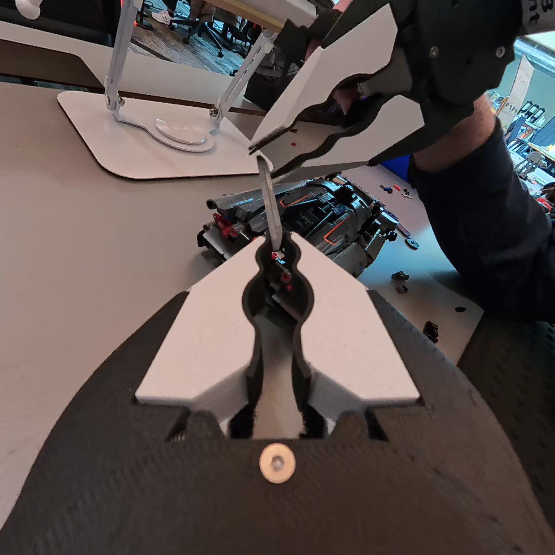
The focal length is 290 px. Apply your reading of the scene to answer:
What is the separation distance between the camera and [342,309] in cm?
8.7

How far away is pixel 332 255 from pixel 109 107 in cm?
30.2

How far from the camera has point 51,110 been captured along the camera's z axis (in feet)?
0.959

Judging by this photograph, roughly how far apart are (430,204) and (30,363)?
1.202 feet

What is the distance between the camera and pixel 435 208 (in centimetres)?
31.5

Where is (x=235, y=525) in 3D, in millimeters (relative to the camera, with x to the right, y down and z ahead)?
(-6, 37, 44)

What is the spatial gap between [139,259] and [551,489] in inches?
13.83

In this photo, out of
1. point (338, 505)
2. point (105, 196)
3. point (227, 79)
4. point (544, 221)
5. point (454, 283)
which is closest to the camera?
point (338, 505)

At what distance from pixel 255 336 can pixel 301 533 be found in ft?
0.140

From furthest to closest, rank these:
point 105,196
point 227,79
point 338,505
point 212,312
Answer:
point 227,79, point 105,196, point 212,312, point 338,505

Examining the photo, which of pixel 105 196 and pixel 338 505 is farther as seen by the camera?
pixel 105 196

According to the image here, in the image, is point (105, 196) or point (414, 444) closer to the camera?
point (414, 444)

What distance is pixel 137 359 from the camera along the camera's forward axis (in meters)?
0.073

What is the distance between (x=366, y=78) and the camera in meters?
0.155

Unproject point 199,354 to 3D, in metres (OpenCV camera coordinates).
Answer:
(-0.020, 0.019, 0.074)

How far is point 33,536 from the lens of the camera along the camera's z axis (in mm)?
47

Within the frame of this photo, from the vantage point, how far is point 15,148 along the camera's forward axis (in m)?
0.241

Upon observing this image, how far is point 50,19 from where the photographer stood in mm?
879

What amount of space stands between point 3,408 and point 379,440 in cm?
17.2

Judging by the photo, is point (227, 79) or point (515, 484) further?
point (227, 79)

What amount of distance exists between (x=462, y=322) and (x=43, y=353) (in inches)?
15.84

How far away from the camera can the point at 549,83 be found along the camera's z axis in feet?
15.713

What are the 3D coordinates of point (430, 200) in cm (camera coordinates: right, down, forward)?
(17.1, -8.7, 31.1)
